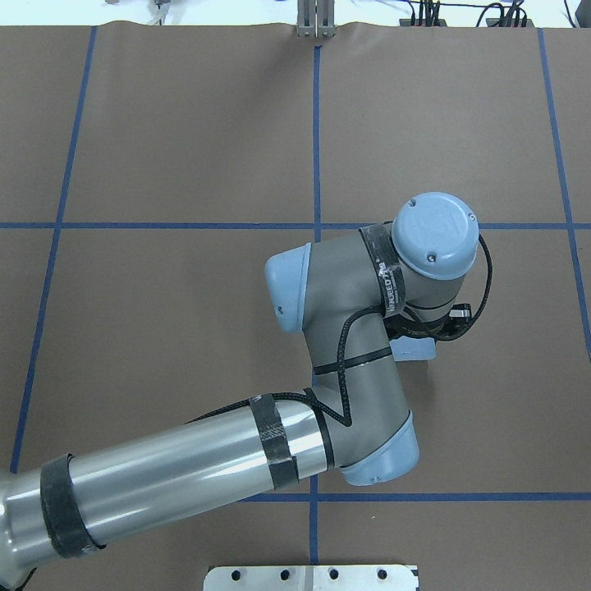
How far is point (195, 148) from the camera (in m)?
0.945
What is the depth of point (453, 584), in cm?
72.4
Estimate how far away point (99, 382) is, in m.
0.806
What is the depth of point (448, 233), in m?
0.492
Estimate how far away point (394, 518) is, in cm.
75.3
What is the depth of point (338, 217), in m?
0.905
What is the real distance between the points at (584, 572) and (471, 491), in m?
0.167
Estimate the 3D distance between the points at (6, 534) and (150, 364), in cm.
40.0
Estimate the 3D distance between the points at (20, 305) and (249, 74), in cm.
53.4
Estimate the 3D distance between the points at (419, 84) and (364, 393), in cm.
68.1
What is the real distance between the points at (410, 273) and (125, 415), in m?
0.487
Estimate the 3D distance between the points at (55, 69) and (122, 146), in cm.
20.8
